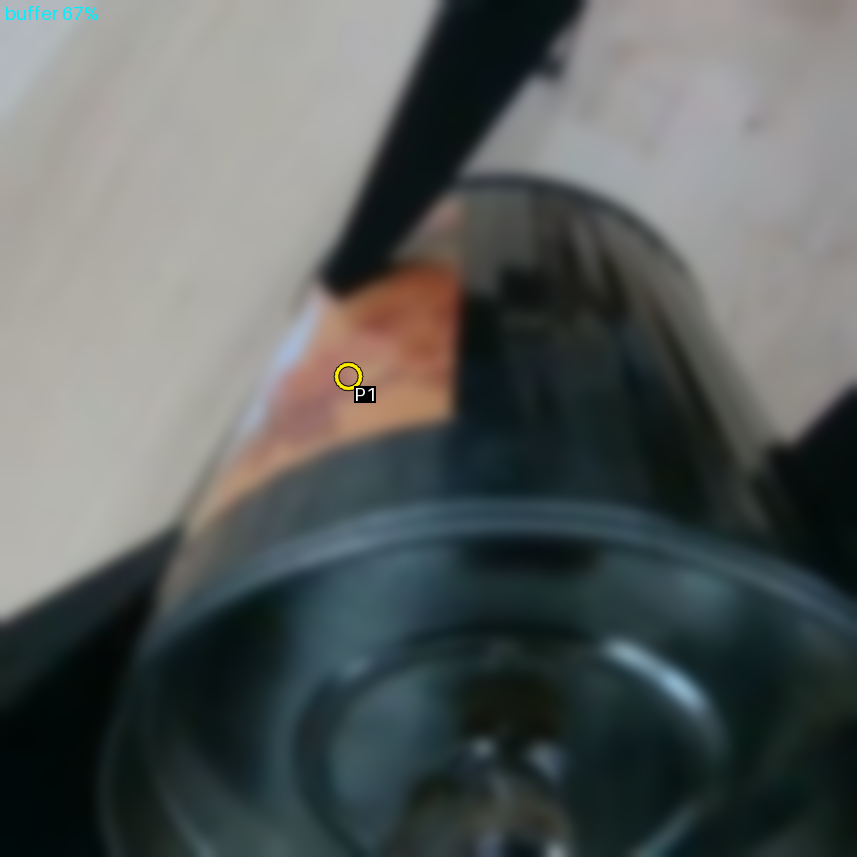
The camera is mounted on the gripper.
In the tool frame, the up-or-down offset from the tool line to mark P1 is 29 millimetres up.
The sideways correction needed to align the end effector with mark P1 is 16 millimetres left.
